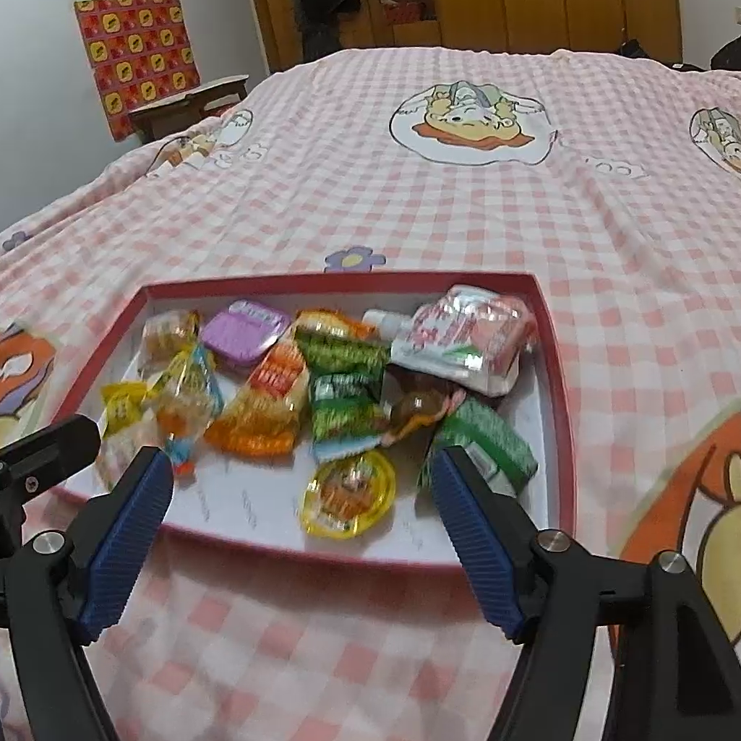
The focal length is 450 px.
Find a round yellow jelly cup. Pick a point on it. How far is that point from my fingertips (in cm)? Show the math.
Where the fingertips would meet: at (308, 459), depth ≈ 12.9 cm
Round yellow jelly cup: at (348, 494), depth ≈ 18.6 cm
Forward = object depth − fingertip depth = 18.6 − 12.9 = 5.7 cm
Right of the fingertips ≈ 1.8 cm
Down from the fingertips ≈ 3.3 cm
Total distance = √(forward² + right² + down²) = √(5.7² + 1.8² + 3.3²) = 6.8 cm
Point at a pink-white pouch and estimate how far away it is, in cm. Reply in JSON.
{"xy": [470, 337], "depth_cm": 21.6}
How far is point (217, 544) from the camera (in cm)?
18.1
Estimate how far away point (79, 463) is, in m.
0.136
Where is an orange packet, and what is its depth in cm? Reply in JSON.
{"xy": [269, 405], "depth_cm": 22.9}
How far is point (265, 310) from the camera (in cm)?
28.8
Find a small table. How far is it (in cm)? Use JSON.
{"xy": [187, 105], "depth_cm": 191.7}
